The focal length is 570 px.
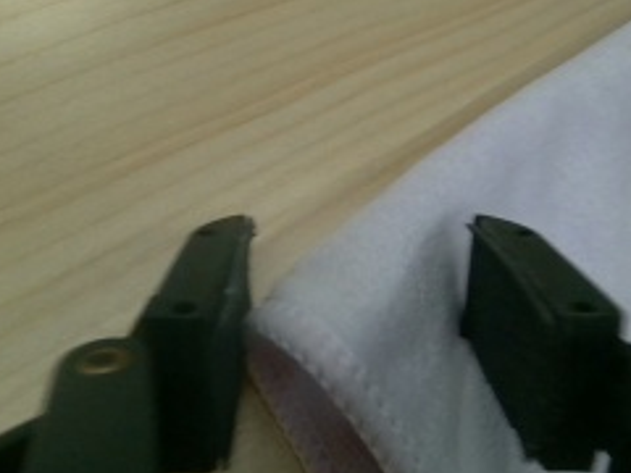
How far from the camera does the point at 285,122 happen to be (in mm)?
137

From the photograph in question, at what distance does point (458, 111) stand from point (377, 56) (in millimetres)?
27

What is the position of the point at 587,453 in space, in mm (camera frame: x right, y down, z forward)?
(35, 28, 74)

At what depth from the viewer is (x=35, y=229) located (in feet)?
0.362

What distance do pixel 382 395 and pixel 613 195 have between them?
9.7 centimetres

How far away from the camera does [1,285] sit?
104 millimetres

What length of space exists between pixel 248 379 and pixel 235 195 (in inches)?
1.86

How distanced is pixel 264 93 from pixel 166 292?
0.256ft

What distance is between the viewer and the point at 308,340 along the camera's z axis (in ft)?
0.280

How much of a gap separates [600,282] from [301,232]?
6.7 centimetres

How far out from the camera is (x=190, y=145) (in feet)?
0.419

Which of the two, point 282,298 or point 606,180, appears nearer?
point 282,298

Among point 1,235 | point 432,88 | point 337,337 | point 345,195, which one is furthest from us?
point 432,88

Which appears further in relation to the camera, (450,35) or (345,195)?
(450,35)

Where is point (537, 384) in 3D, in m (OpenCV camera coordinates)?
(0.028, 0.019, 0.074)

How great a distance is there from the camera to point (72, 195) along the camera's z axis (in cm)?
11.5

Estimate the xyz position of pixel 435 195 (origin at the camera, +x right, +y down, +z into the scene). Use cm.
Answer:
(2.4, -0.8, 11.4)

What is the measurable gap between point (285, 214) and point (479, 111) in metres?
0.066

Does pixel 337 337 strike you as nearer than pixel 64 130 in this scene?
Yes

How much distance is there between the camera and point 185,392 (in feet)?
0.231

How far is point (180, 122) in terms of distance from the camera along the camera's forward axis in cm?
13.0

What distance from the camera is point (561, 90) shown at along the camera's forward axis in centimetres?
16.1

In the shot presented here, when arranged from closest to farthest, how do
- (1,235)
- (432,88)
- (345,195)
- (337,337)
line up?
(337,337)
(1,235)
(345,195)
(432,88)
